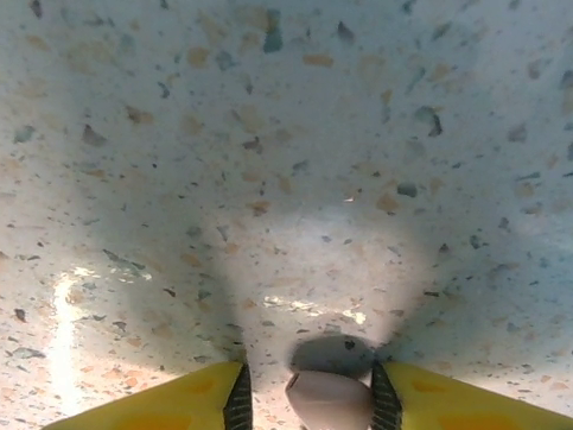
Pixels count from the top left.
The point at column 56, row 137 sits 2.4 inches from the camera.
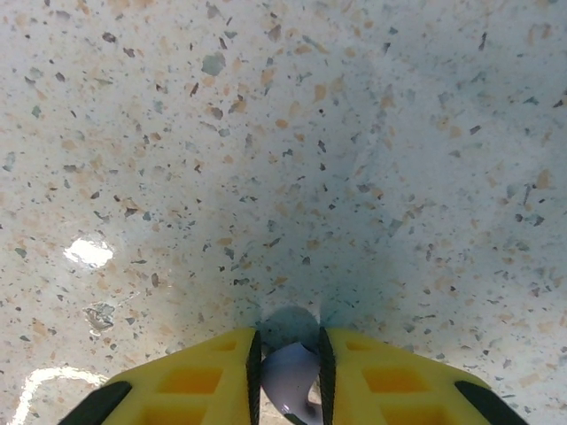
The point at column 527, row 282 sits 3.3 inches from the camera.
